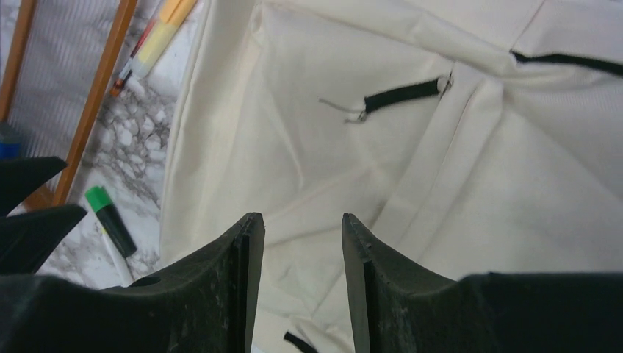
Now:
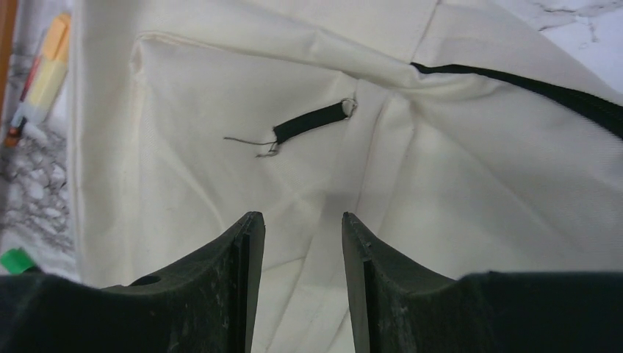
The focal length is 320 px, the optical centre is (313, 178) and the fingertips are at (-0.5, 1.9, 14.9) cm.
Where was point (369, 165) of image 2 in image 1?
[452, 141]
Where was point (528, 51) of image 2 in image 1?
out of view
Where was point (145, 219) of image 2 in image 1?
[233, 163]
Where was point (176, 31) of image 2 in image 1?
[293, 1]
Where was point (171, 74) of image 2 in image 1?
[285, 36]
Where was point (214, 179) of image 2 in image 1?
[303, 135]
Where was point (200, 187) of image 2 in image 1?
[290, 141]
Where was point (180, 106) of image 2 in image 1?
[288, 65]
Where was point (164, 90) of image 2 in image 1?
[276, 48]
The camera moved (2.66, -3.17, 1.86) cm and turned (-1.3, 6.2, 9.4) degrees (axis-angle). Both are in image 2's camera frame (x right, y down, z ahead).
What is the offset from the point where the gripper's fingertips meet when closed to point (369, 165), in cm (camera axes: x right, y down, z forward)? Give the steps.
Same point in image 1: (452, 141)
Lens distortion: small
With the camera's turn undone = (452, 141) rotated by (1.3, -6.2, -9.4) degrees = (405, 117)
Disparity in y = 117 − 165 = -48 px
Pixels from centre = 117 − 178 = -61 px
Depth = (focal length × move down − pixels from centre × move ahead) ÷ disparity = (320 × (-3.17) − (-61) × 1.86) ÷ (-48) = (-1014.4 − (-113.46)) ÷ (-48) = -900.94 ÷ (-48) = 18.8 cm
Right of the camera = (x − centre x) × depth ÷ focal length = (369 − 313) × 18.8 ÷ 320 = 3.3 cm
Down from the camera = (y − centre y) × depth ÷ focal length = (165 − 178) × 18.8 ÷ 320 = -0.8 cm
From the fingertips = (right, down, depth) − fingertips = (3.3, -0.8, 18.8) − (-0.5, 1.9, 14.9) = (3.8, -2.7, 3.9) cm
Between the fingers? no
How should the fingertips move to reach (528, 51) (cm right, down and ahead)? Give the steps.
Same point in image 1: out of view, so can't triangulate
Depth ≈ 14.8 cm
Right of the camera ≈ 10.1 cm
Down from the camera ≈ -5.9 cm
From the fingertips = (right, down, depth) − fingertips = (10.1, -5.9, 14.8) − (-0.5, 1.9, 14.9) = (10.6, -7.8, -0.1) cm
Between the fingers? no
